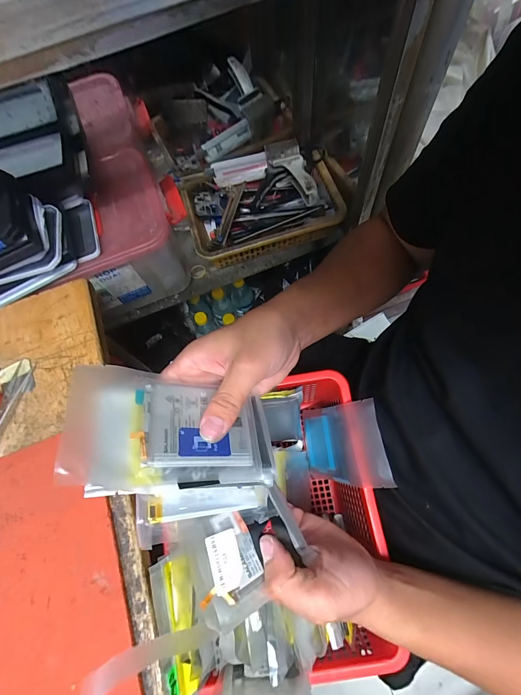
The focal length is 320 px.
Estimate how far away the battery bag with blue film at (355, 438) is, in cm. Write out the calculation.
Opposite edges: (304, 412), (396, 487)
Actual size ≈ 12.9 cm
Apparent size = sqrt((396 - 304)^2 + (487 - 412)^2) = 119 px
Depth = focal length * actual size / apparent size = 320 * 12.9 / 119 = 34.7 cm
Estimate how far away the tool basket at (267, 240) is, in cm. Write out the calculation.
Opposite edges: (189, 227), (338, 187)
Actual size ≈ 27.4 cm
Apparent size = sqrt((338 - 189)^2 + (227 - 187)^2) = 154 px
Depth = focal length * actual size / apparent size = 320 * 27.4 / 154 = 56.9 cm
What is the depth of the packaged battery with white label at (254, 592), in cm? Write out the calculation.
Opposite edges: (280, 490), (193, 637)
Actual size ≈ 12.6 cm
Apparent size = sqrt((280 - 193)^2 + (637 - 490)^2) = 171 px
Depth = focal length * actual size / apparent size = 320 * 12.6 / 171 = 23.6 cm
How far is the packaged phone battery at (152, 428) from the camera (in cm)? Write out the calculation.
Opposite edges: (64, 420), (273, 460)
Actual size ≈ 15.6 cm
Apparent size = sqrt((273 - 64)^2 + (460 - 420)^2) = 213 px
Depth = focal length * actual size / apparent size = 320 * 15.6 / 213 = 23.4 cm
